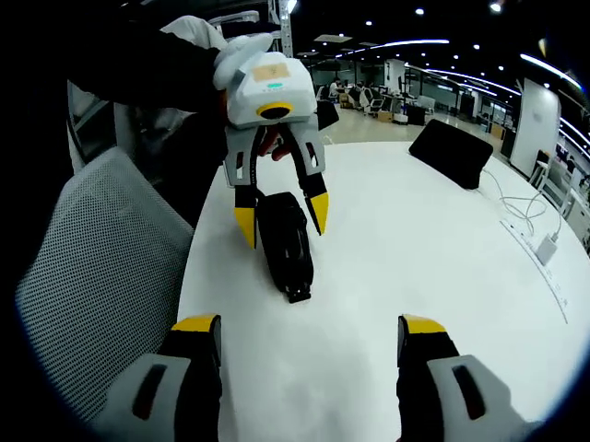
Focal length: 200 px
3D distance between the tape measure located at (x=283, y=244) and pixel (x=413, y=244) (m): 0.182
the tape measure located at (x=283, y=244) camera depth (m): 0.177
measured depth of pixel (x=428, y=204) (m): 0.303
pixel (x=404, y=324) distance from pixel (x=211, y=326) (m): 0.101
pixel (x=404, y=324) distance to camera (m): 0.085
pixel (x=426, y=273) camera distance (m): 0.203
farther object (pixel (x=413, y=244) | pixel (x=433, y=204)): pixel (x=433, y=204)
